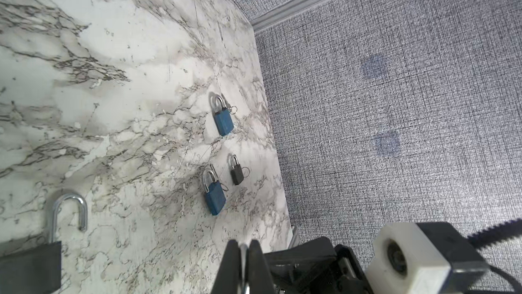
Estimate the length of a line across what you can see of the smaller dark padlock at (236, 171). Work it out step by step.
Actual size ≈ 5.3 cm
Endpoints: (232, 155), (239, 183)
Apparent size = √((239 - 232)² + (183 - 155)²) = 29 px
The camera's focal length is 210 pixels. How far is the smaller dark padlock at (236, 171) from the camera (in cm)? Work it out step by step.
Depth = focal length · actual size / apparent size = 210 · 5.3 / 29 = 38.4 cm
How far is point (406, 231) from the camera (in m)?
0.136
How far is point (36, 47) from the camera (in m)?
0.162
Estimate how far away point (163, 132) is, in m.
0.265
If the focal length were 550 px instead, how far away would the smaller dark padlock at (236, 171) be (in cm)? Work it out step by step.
Depth = focal length · actual size / apparent size = 550 · 5.3 / 29 = 100.5 cm
